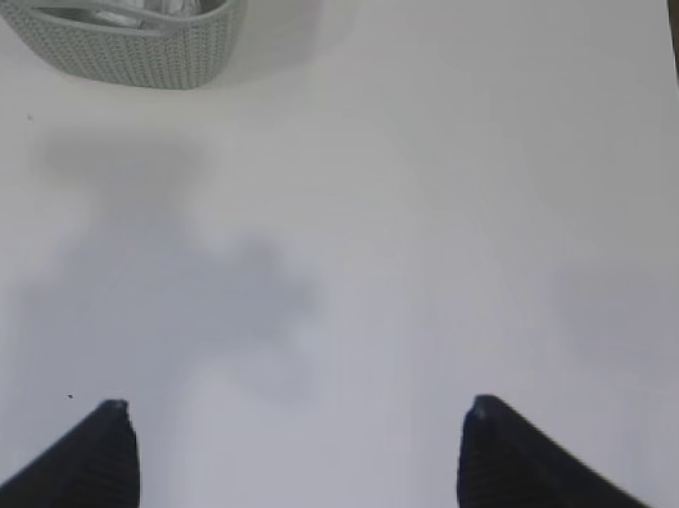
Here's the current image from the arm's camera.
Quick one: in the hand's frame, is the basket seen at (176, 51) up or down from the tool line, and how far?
up: 1.7 inches
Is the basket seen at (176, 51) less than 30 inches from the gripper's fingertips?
yes
